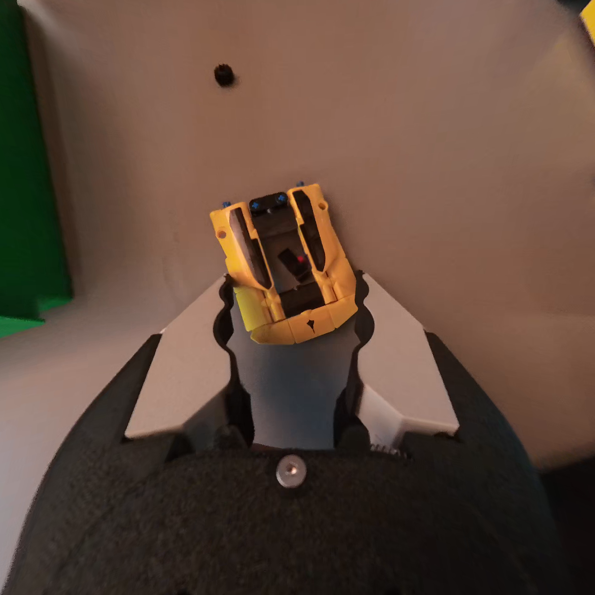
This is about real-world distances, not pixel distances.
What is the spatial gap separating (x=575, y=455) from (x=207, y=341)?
0.671 ft

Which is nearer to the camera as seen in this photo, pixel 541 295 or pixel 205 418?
pixel 205 418

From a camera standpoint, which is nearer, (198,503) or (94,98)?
(198,503)

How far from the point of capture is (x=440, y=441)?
0.192ft

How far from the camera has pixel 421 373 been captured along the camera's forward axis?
0.075 metres

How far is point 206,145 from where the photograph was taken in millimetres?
178

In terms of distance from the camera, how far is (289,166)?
17.3 cm

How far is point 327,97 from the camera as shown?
0.594 feet

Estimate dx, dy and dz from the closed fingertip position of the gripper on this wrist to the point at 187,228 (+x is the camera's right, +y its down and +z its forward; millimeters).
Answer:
(-74, -32, 15)

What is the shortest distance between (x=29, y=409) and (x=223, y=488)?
0.183 m

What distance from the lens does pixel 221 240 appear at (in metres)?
0.148

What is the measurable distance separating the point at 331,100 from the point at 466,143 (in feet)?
0.324

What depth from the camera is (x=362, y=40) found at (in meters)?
0.188

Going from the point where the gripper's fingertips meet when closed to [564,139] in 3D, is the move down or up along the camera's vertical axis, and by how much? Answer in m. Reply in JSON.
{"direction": "up", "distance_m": 0.093}

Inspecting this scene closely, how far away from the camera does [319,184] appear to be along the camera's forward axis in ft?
0.558

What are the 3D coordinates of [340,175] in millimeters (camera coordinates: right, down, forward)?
(29, -84, 171)

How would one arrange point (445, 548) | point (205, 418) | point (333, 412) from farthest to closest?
point (333, 412) > point (205, 418) > point (445, 548)

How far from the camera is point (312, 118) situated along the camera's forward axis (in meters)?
0.179

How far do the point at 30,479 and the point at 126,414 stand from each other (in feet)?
0.512

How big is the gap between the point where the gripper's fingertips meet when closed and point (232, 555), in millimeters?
126

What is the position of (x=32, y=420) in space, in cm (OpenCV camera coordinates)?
(-15.9, 7.4, 14.9)

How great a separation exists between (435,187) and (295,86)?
4.93 inches

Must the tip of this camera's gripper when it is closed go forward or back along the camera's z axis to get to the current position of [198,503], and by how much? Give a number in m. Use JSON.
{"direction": "back", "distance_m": 0.107}

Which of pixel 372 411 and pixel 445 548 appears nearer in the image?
pixel 445 548

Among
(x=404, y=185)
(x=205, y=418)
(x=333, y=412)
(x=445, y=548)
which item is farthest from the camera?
(x=404, y=185)

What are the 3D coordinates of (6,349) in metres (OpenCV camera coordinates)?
(-0.183, 0.033, 0.157)

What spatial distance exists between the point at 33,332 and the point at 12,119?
0.434ft
